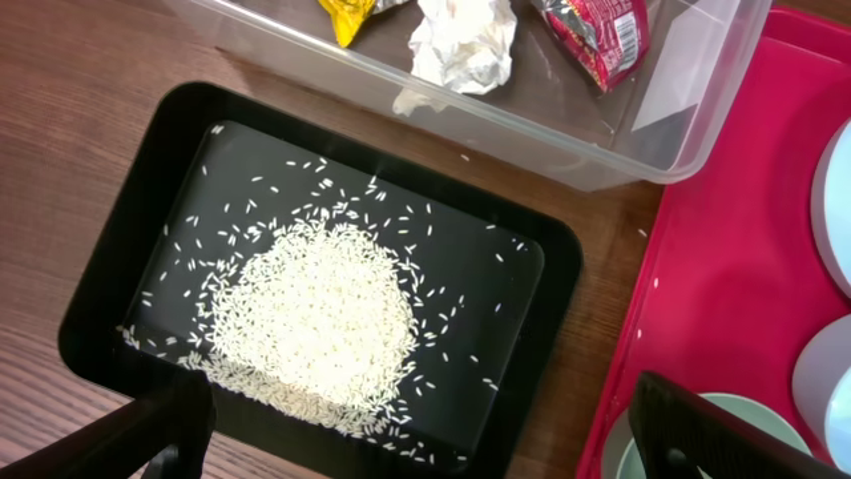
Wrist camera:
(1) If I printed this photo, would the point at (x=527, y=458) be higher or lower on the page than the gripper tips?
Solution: The point at (x=527, y=458) is lower in the photo.
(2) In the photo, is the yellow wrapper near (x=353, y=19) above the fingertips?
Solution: Yes.
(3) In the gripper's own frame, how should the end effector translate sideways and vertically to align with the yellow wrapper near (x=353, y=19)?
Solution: Move 4.8 cm left and 7.9 cm up.
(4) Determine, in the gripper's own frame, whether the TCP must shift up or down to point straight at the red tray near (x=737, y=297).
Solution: Move the gripper down.
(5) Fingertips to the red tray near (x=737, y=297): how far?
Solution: The red tray near (x=737, y=297) is 29.3 cm away.
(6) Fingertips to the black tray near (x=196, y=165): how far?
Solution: The black tray near (x=196, y=165) is 25.8 cm away.
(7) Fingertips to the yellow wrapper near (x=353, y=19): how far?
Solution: The yellow wrapper near (x=353, y=19) is 26.5 cm away.
